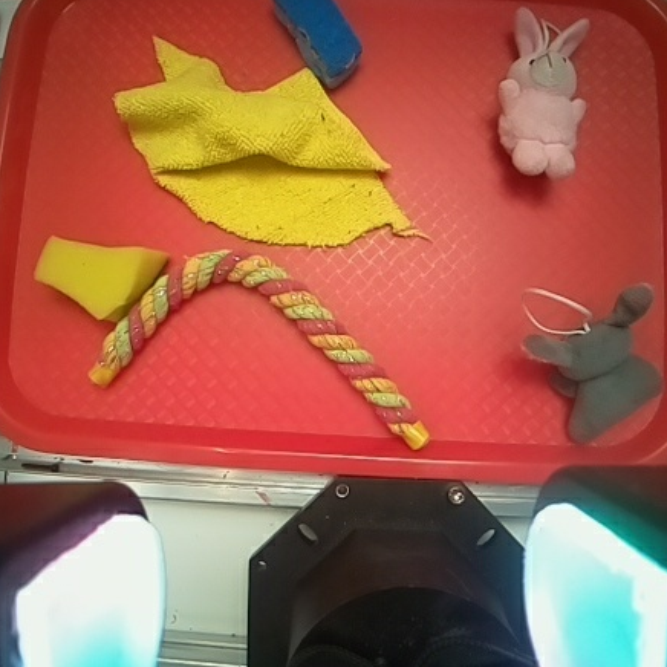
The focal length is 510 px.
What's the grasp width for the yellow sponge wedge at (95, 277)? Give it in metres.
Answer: Around 0.039 m.
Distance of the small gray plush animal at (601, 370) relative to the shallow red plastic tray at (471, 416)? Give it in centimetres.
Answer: Around 7.1 cm.
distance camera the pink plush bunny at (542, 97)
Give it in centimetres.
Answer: Around 25.8 cm.
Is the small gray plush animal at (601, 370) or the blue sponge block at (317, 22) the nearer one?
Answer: The small gray plush animal.
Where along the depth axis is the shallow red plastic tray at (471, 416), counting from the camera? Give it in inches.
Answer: Around 11.0 in.
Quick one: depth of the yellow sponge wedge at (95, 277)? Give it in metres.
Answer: Around 0.278 m.
